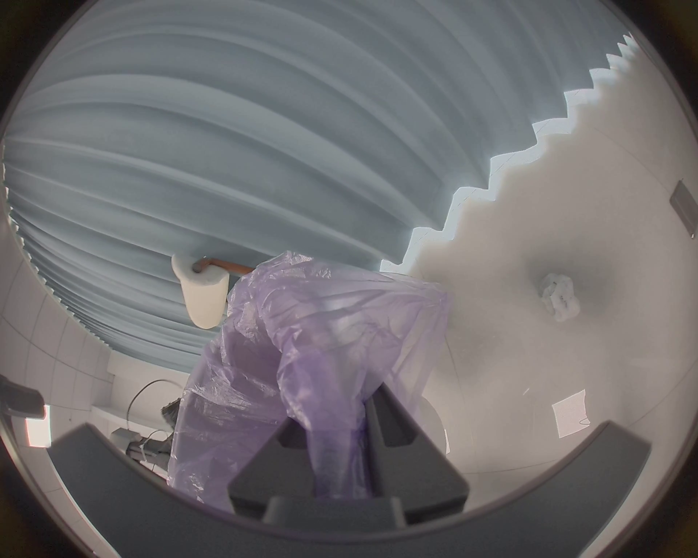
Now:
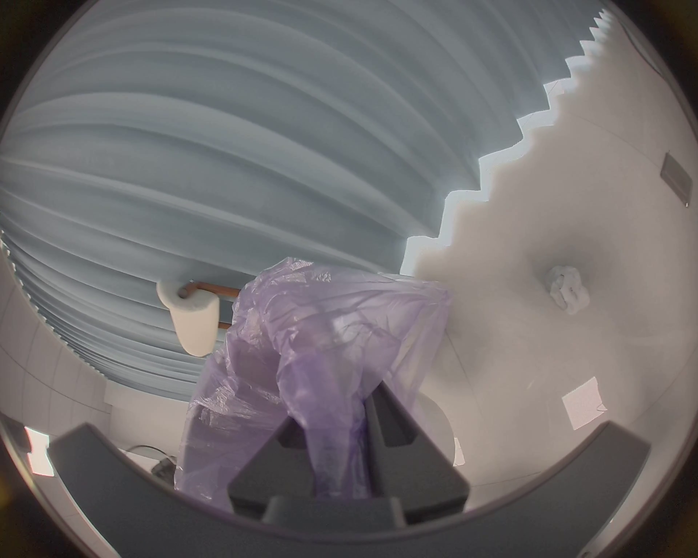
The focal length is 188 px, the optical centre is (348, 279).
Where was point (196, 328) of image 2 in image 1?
[206, 302]
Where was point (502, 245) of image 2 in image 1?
[503, 245]
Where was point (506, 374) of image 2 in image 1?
[491, 368]
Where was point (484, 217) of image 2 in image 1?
[489, 216]
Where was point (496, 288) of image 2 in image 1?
[491, 285]
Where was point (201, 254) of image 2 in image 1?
[215, 232]
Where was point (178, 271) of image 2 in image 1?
[193, 246]
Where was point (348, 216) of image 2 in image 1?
[357, 204]
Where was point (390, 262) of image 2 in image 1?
[395, 249]
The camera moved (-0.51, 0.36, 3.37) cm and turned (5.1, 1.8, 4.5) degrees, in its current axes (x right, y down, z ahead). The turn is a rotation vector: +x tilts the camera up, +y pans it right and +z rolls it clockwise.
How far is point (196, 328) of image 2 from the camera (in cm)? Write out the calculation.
Same point in image 1: (206, 302)
Lens distortion: too large to triangulate
Depth by eye ≈ 58.1 cm
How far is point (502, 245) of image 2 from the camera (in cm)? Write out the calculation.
Same point in image 1: (503, 245)
Lens distortion: too large to triangulate
Depth by eye ≈ 41.0 cm
